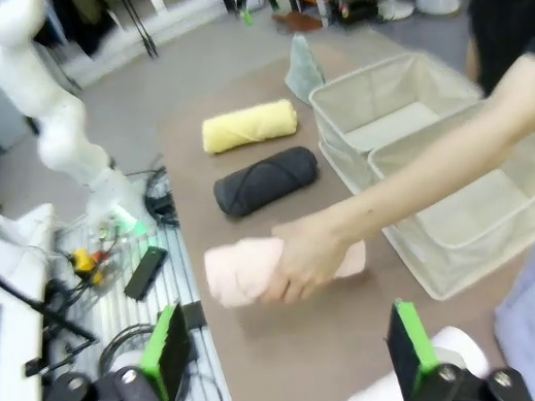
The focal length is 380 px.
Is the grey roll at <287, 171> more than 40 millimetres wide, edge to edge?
Yep.
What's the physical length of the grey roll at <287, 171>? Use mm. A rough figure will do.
207 millimetres.
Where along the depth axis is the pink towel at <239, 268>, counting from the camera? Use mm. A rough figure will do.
486 millimetres.
